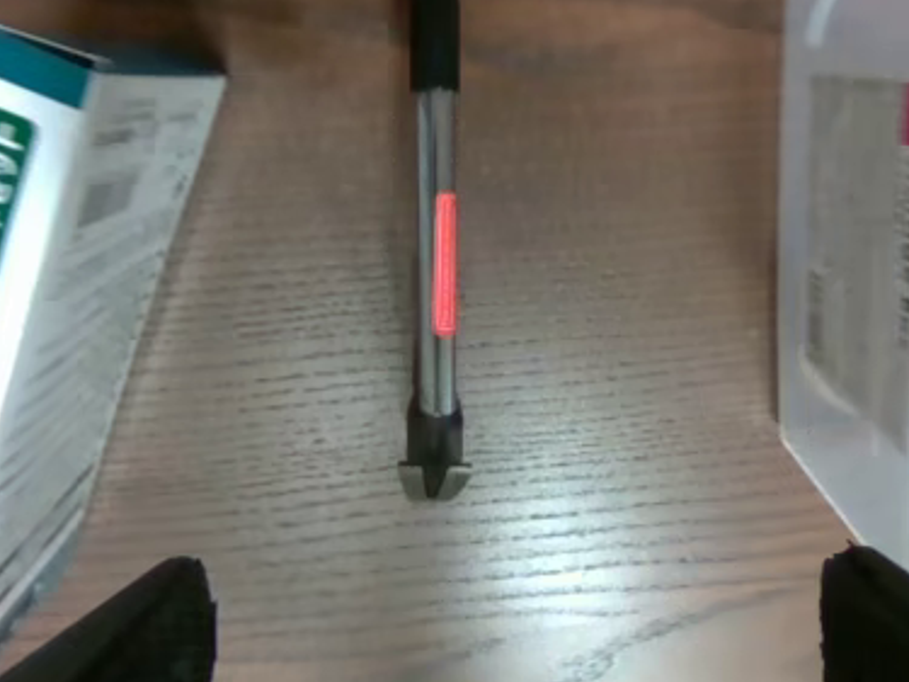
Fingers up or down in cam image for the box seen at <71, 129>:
up
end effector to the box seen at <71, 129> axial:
2.2 inches
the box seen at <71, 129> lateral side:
left
